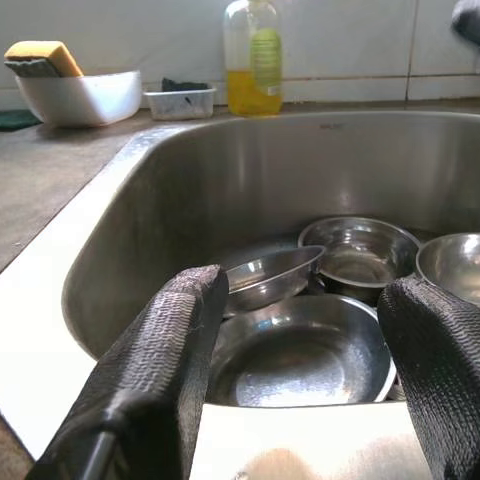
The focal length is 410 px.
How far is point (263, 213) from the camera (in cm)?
54.8
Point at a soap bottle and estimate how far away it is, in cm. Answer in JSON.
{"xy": [250, 27], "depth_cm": 47.1}
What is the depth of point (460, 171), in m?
0.53
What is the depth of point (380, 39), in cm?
55.0
